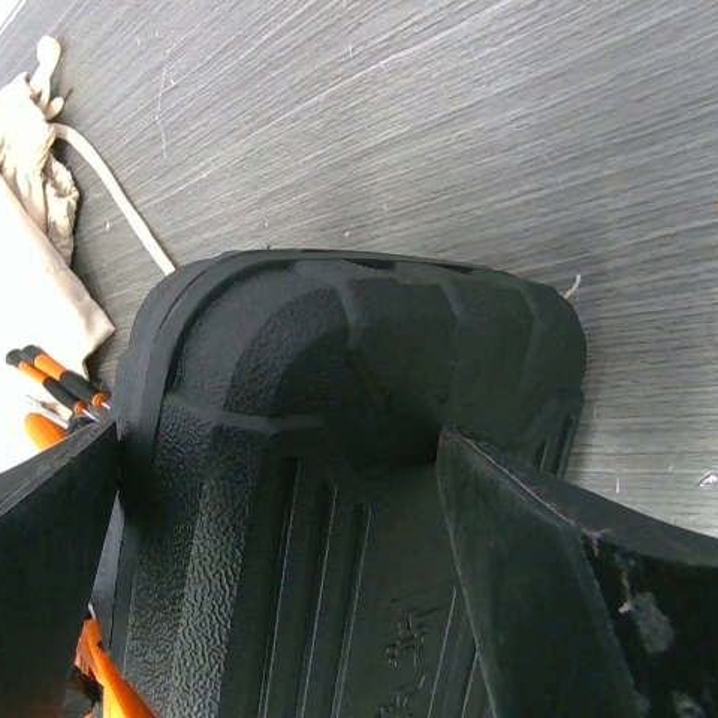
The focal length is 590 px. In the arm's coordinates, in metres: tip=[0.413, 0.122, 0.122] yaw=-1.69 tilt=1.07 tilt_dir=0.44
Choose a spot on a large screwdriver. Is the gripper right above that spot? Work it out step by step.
Large screwdriver: at (39, 358)
Spot straight below the gripper: (276, 436)
Offset right in the image ≈ -0.348 m
Offset up in the image ≈ 0.012 m
Image right, in the arm's axes = (cos(yaw), sin(yaw)) = (cos(-1.69), sin(-1.69)) = (-0.119, -0.993)
Image up, in the arm's axes = (-sin(yaw), cos(yaw)) = (0.993, -0.119)
Move = offset right × image right + offset up × image up = -0.348 × (-0.119, -0.993) + 0.012 × (0.993, -0.119) = (0.053, 0.344) m
Target = tip + move = (0.413, 0.122) + (0.053, 0.344) = (0.466, 0.466) m
Distance to move = √(0.053² + 0.344²) = 0.348 m
Lined up (within 0.02 m)? 0.348 ≥ 0.02, so no
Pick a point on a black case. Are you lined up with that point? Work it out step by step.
Black case: at (290, 382)
Spot straight below the gripper: (276, 436)
Offset right in the image ≈ 0.027 m
Offset up in the image ≈ 0.016 m
Image right, in the arm's axes = (cos(yaw), sin(yaw)) = (cos(-1.69), sin(-1.69)) = (-0.119, -0.993)
Image up, in the arm's axes = (-sin(yaw), cos(yaw)) = (0.993, -0.119)
Move = offset right × image right + offset up × image up = 0.027 × (-0.119, -0.993) + 0.016 × (0.993, -0.119) = (0.013, -0.029) m
Target = tip + move = (0.413, 0.122) + (0.013, -0.029) = (0.426, 0.093) m
Distance to move = √(0.013² + (-0.029)²) = 0.032 m
Lined up (within 0.02 m)? 0.032 ≥ 0.02, so no
